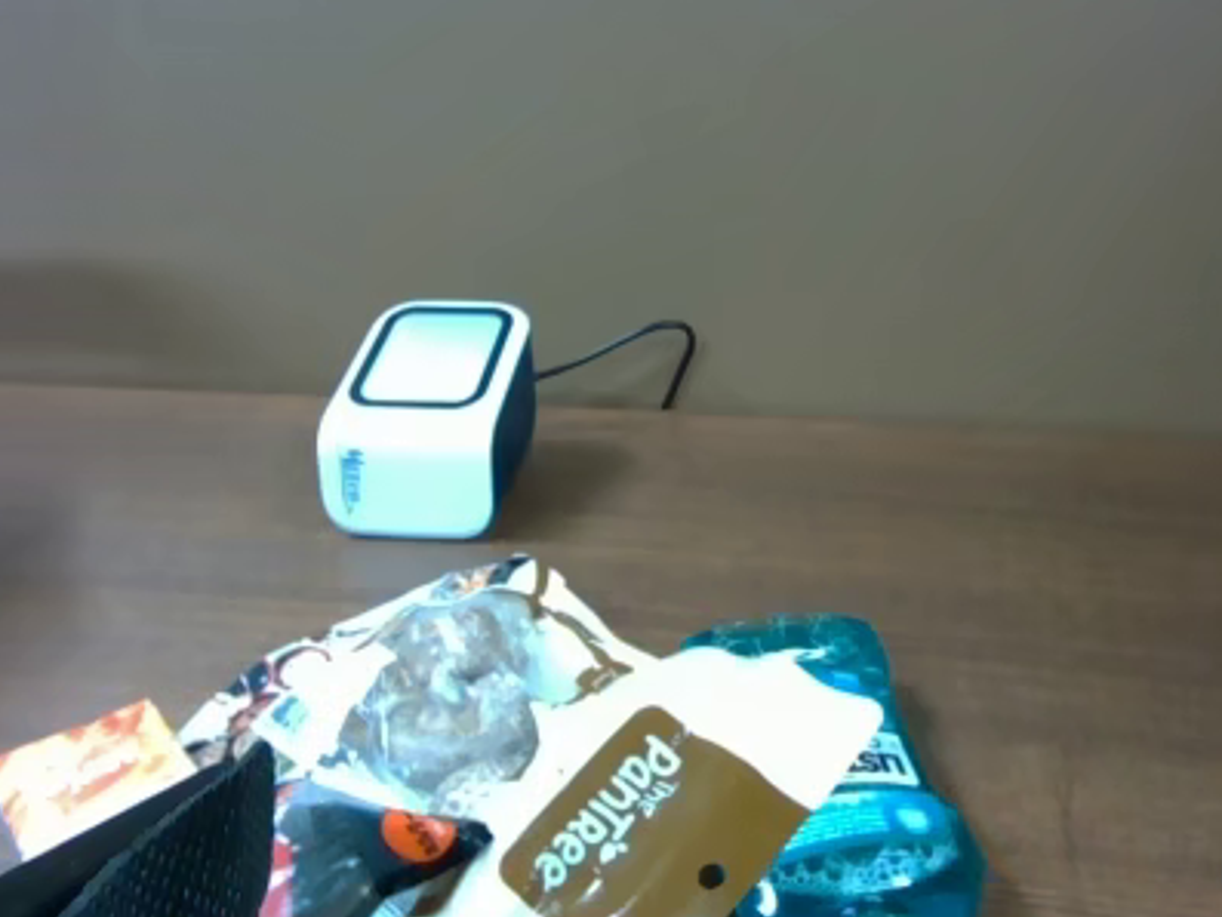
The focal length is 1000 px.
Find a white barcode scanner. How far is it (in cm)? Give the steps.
Location: (429, 420)
Edges: (321, 420), (534, 420)
Apparent size = 534 - 321 = 213 px
Physical size ≈ 10.5 cm
Depth = focal length * physical size / apparent size = 1000 * 10.5 / 213 = 49.3 cm
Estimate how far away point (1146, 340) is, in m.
0.58
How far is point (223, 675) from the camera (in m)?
0.41
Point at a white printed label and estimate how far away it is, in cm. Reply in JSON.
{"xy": [878, 770], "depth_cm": 30.3}
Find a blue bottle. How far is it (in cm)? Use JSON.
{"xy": [866, 896], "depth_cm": 27.0}
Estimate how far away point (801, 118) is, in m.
0.55
